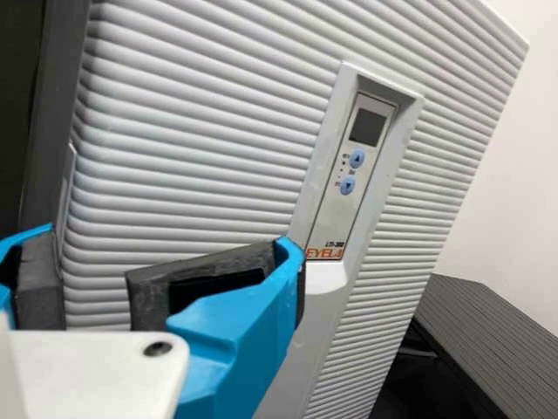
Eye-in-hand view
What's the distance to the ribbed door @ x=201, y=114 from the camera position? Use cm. Roughly 18.7 cm from the viewpoint.
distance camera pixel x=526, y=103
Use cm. Maybe 77.5 cm.
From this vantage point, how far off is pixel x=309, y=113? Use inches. Estimated at 8.6 in.
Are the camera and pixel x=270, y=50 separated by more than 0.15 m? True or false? True.
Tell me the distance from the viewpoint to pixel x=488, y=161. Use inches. Close to 31.2 in.
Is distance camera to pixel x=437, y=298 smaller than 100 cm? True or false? True.
